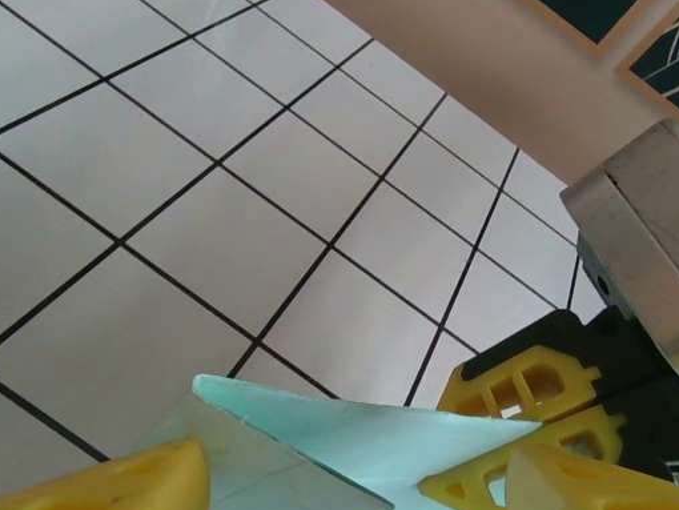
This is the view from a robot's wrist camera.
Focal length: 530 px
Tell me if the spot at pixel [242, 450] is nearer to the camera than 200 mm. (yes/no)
Yes

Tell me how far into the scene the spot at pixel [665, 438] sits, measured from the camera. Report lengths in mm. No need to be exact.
124 mm

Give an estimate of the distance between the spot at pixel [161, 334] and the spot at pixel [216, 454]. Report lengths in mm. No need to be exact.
214 mm

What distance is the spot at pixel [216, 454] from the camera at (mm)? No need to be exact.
91 mm

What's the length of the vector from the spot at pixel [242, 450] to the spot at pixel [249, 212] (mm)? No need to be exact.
289 mm

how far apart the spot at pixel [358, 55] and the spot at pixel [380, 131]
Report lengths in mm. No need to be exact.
112 mm

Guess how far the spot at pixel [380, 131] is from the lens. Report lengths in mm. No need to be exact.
489 mm

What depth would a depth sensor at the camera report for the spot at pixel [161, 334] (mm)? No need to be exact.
291 mm

